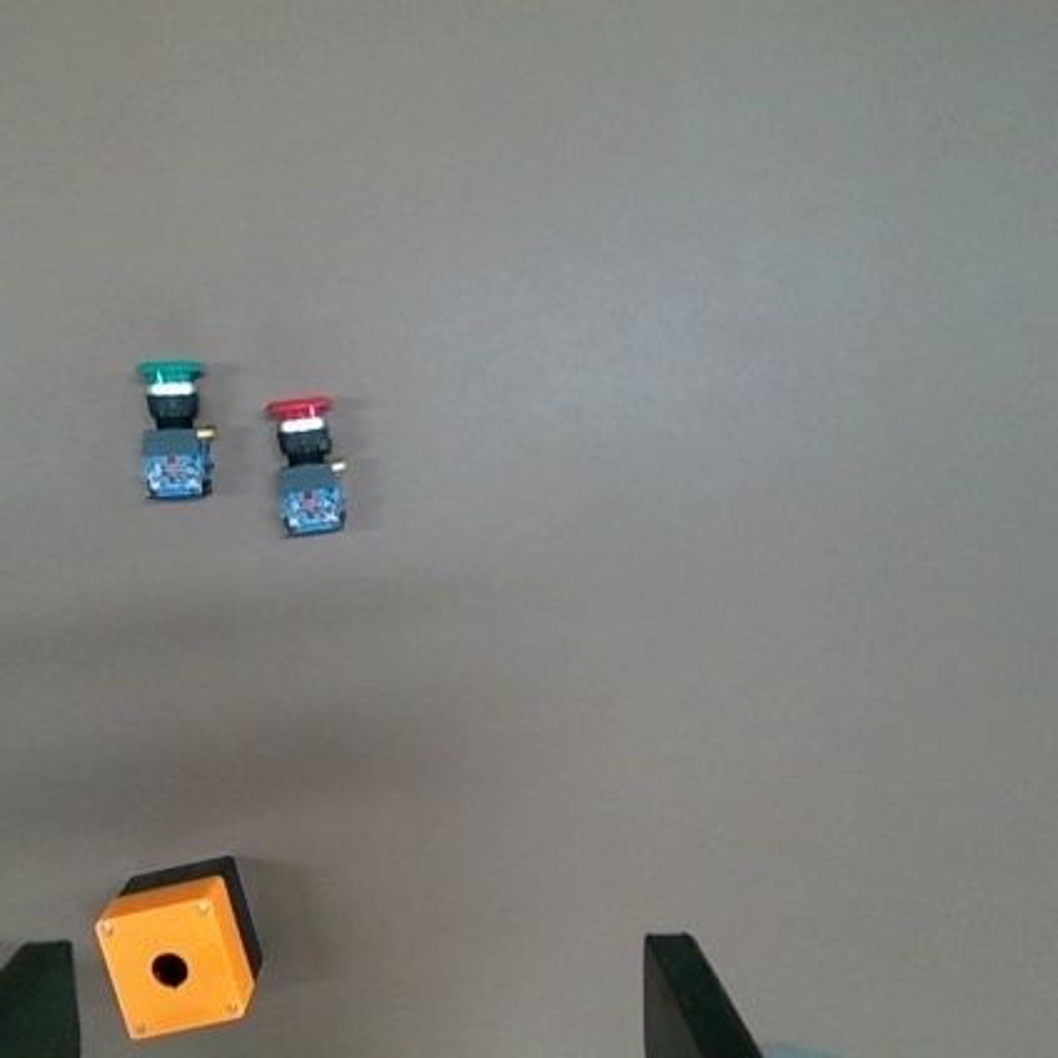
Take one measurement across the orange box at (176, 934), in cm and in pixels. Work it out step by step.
Real span ≈ 9.7 cm
Edges: (160, 870), (199, 1025)
Span in the image = √((199 - 160)² + (1025 - 870)²) = 160 px
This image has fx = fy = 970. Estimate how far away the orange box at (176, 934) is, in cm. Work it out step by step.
Distance = focal length · real span / span in the image = 970 · 9.7 / 160 = 58.8 cm
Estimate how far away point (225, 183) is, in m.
0.562
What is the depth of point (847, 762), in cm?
60.6
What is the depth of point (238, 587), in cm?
59.9
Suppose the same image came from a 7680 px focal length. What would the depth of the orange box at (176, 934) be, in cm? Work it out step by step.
Distance = focal length · real span / span in the image = 7680 · 9.7 / 160 = 465.6 cm
